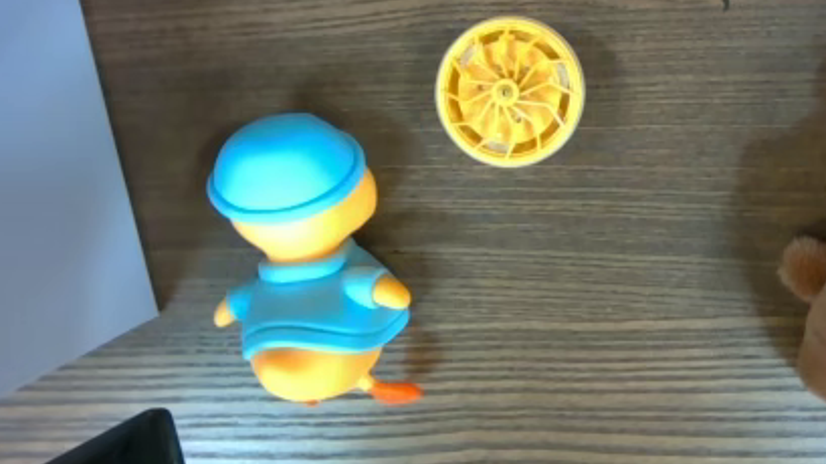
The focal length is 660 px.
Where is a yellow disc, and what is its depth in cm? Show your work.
Position in the image: (509, 77)
Endpoints: (510, 17), (510, 166)
Apparent size = 166 - 17 = 149 px
Actual size: about 5.1 cm
Depth = focal length * actual size / apparent size = 660 * 5.1 / 149 = 22.6 cm
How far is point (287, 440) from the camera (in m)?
0.281
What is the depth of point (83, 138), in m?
0.252
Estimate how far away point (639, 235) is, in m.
0.254
